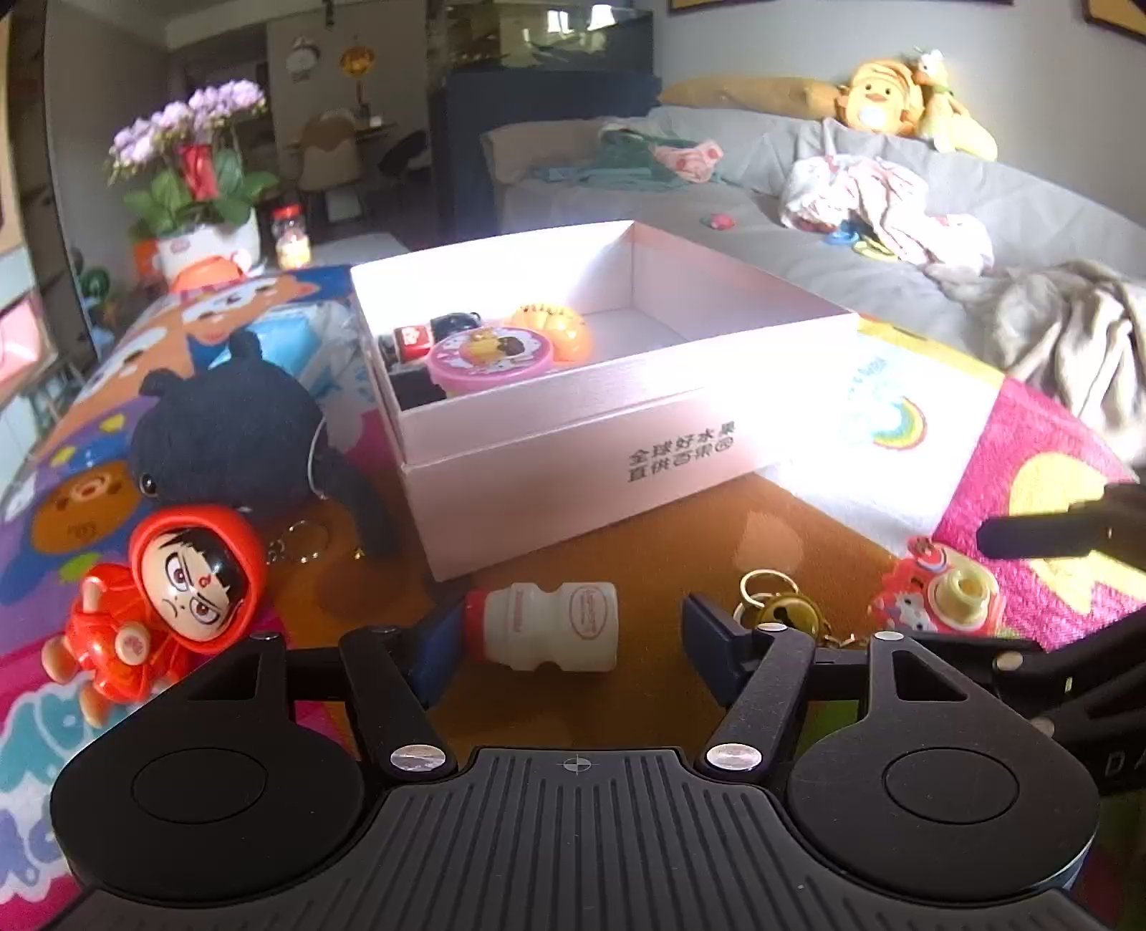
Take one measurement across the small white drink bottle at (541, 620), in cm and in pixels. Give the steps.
True size ≈ 2.1 cm
Edge pixels: (541, 589), (541, 663)
Size in pixels = 663 − 589 = 74 px
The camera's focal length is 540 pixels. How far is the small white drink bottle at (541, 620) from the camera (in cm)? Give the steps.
Depth = focal length × true size ÷ size in pixels = 540 × 2.1 ÷ 74 = 15.3 cm
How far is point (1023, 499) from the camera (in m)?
0.200
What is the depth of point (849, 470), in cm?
22.8
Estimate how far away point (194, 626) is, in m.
0.131
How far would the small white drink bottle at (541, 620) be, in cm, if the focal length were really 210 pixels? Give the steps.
Depth = focal length × true size ÷ size in pixels = 210 × 2.1 ÷ 74 = 6.0 cm
